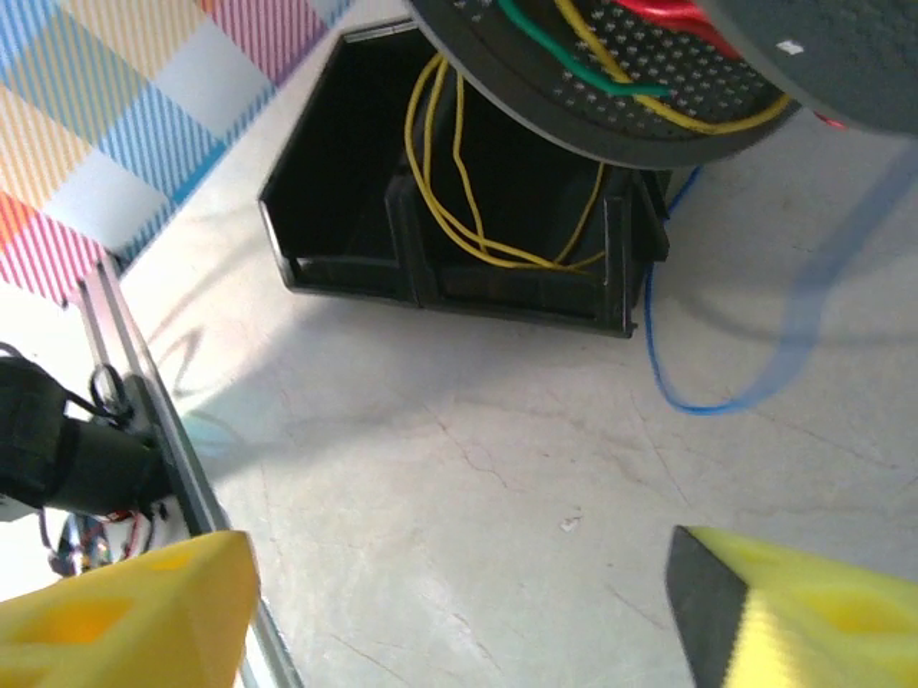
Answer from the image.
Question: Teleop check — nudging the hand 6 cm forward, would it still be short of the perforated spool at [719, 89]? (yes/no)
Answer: yes

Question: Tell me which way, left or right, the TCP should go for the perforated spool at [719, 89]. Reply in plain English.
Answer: The perforated spool at [719, 89] lies to the gripper's right.

